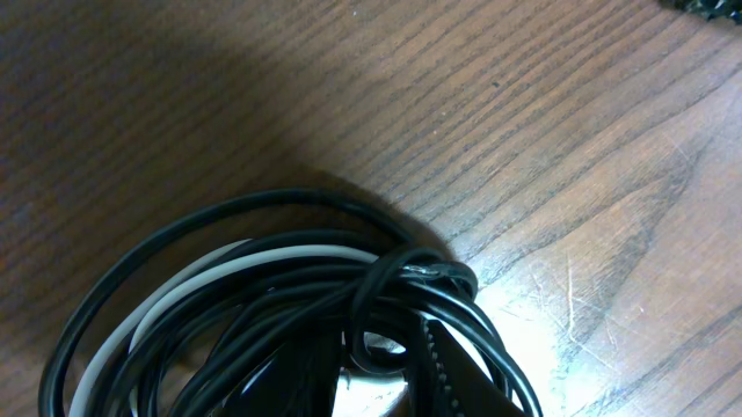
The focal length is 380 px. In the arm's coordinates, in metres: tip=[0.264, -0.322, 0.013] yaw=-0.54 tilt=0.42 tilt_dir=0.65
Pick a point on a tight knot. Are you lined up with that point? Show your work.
Tight knot: at (405, 272)
Spot straight below the gripper: (365, 330)
Offset right in the picture ~ 0.012 m
Offset up in the picture ~ 0.015 m
Picture right, in the arm's axes = (cos(yaw), sin(yaw)) = (cos(-0.54), sin(-0.54)) = (0.858, -0.514)
Picture up, in the arm's axes = (-sin(yaw), cos(yaw)) = (0.514, 0.858)
Move = offset right * picture right + offset up * picture up = 0.012 * (0.858, -0.514) + 0.015 * (0.514, 0.858) = (0.018, 0.007) m
Goal = tip + move = (0.264, -0.322) + (0.018, 0.007) = (0.282, -0.315) m
Length of the move = sqrt(0.018**2 + 0.007**2) = 0.019 m
Lined up (within 0.02 m)? 0.019 < 0.02, so yes
